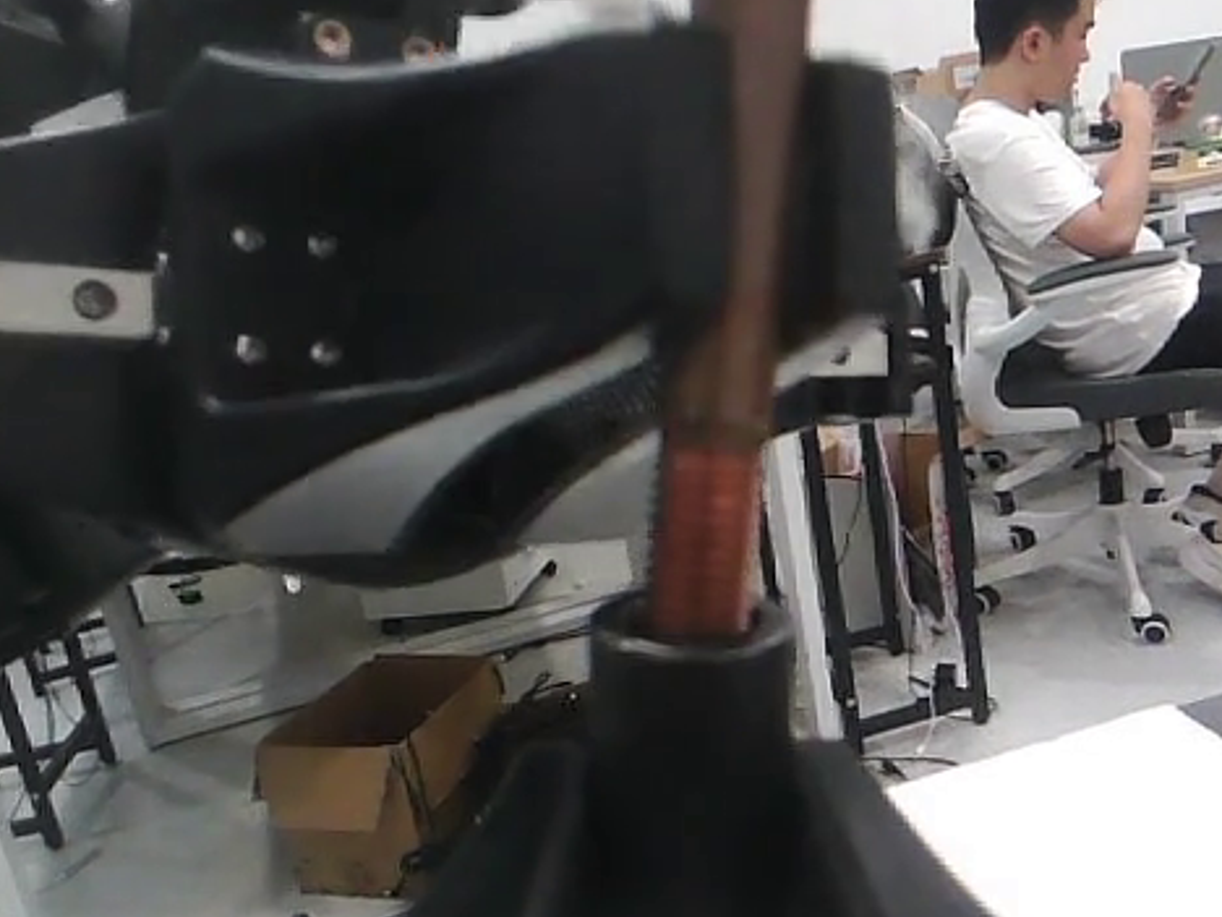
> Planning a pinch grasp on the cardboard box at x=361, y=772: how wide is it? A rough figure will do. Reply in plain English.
About 0.3m.
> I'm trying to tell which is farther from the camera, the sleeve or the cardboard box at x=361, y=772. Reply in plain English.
The more distant is the sleeve.
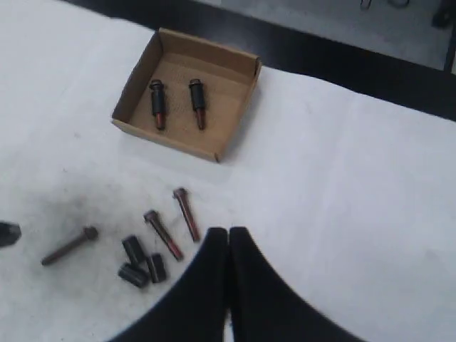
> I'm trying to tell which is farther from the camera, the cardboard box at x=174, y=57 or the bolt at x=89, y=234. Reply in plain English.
The more distant is the cardboard box.
